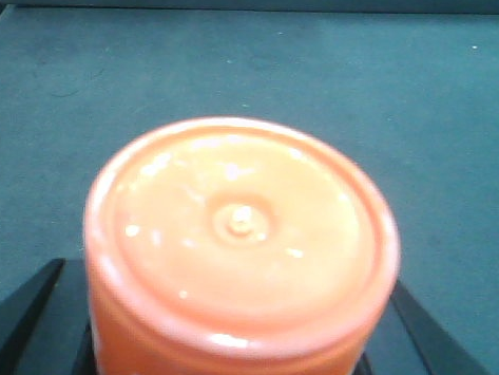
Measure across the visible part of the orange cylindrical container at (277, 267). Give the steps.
Real size ≈ 4.7 cm
Edge pixels: (87, 267), (398, 267)
Size in pixels = 398 - 87 = 311 px
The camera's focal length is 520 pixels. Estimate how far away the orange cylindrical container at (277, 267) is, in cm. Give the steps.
Distance from the camera = focal length * real size / size in pixels = 520 * 4.7 / 311 = 7.9 cm
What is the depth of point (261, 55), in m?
0.797
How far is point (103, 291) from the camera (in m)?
0.076
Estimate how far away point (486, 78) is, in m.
0.753
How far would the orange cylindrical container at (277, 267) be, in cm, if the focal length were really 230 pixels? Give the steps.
Distance from the camera = focal length * real size / size in pixels = 230 * 4.7 / 311 = 3.5 cm
